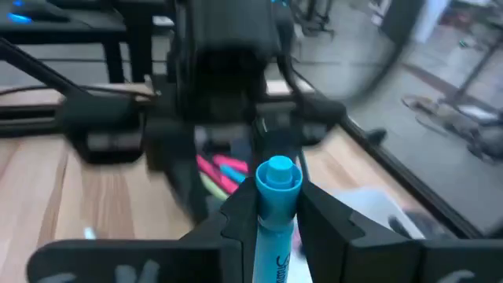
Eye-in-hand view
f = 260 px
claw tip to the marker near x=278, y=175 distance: 2.0 centimeters
